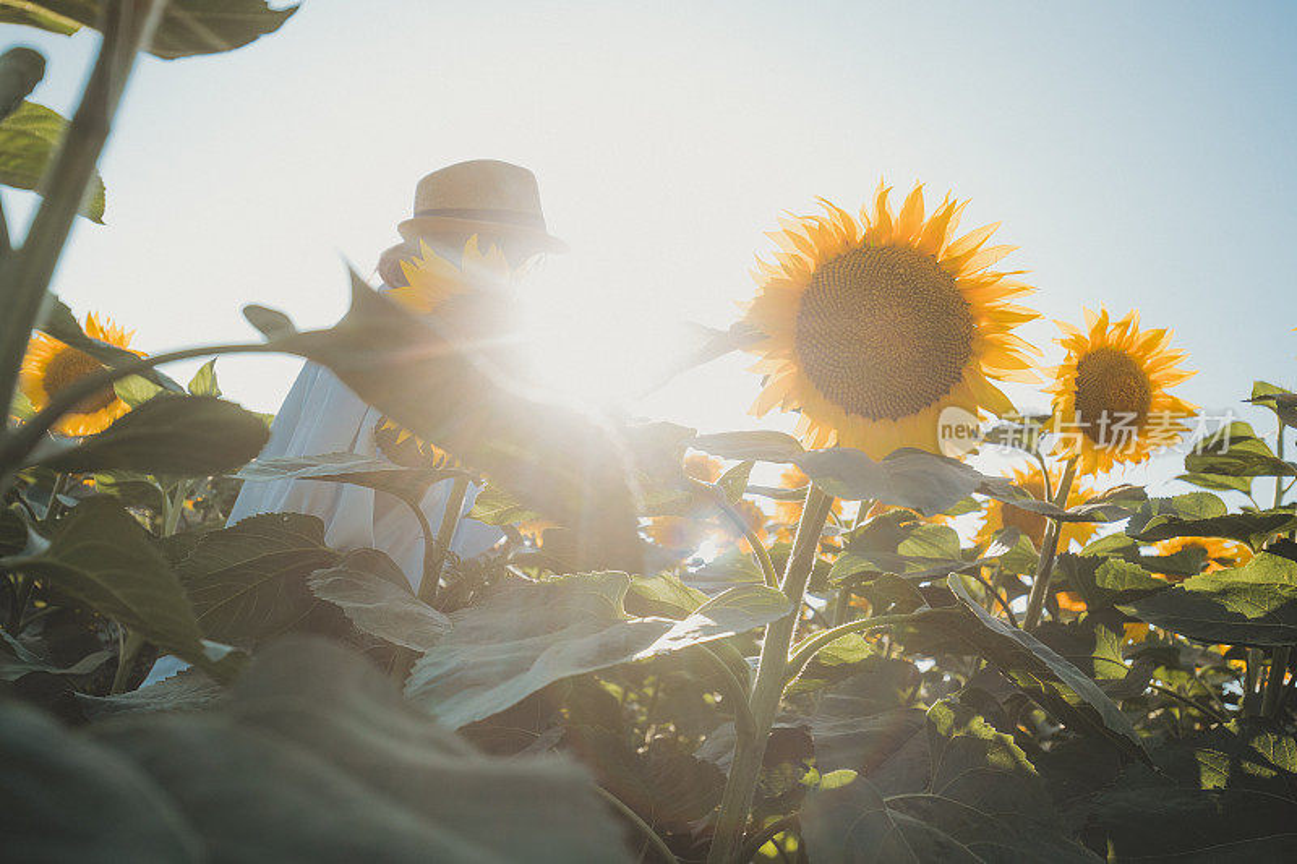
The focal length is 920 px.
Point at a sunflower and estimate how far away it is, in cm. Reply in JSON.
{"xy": [884, 325], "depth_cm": 72.0}
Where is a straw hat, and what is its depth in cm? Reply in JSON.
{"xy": [480, 203], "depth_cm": 158.1}
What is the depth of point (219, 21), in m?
0.393
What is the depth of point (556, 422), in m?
0.357
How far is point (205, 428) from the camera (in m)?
0.375
